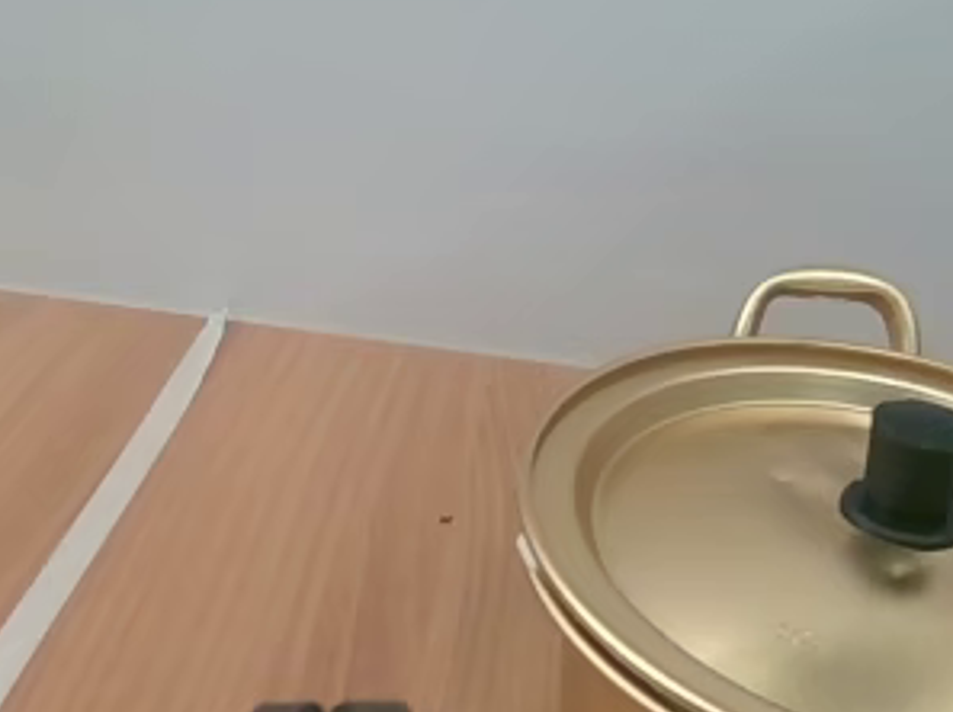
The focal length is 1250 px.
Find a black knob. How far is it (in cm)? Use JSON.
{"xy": [919, 453], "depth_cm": 26.1}
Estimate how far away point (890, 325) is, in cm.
36.1
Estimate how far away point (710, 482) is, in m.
0.295
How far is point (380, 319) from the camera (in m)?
0.500
